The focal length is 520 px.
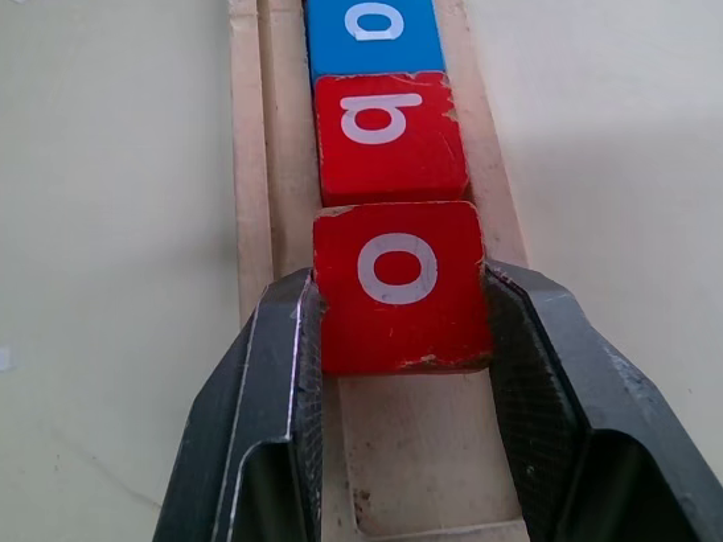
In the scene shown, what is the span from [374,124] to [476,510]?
0.253 ft

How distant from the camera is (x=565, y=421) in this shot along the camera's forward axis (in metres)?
0.062

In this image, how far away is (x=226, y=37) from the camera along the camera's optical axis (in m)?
0.133

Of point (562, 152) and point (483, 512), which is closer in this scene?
point (483, 512)

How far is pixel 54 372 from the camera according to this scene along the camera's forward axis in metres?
0.099

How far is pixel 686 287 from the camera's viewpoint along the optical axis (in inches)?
4.74

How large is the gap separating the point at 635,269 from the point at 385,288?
0.065 m

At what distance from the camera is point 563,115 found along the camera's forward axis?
0.443 feet

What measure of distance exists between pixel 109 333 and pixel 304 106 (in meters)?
0.065

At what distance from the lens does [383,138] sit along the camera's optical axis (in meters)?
0.108

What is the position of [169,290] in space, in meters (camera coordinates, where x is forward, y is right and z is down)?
(0.107, -0.040, 0.004)

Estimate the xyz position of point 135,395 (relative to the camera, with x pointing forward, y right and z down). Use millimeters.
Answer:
(99, -44, 24)

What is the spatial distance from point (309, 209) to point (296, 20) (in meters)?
0.052

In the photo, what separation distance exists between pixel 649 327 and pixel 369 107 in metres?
0.077

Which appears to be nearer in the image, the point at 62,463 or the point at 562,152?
the point at 62,463

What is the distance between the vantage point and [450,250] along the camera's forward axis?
9.5 cm

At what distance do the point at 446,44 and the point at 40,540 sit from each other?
135mm

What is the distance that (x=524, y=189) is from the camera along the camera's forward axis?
12.7cm

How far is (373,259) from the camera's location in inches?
3.72

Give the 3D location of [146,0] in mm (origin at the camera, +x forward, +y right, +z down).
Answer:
(132, -57, -72)
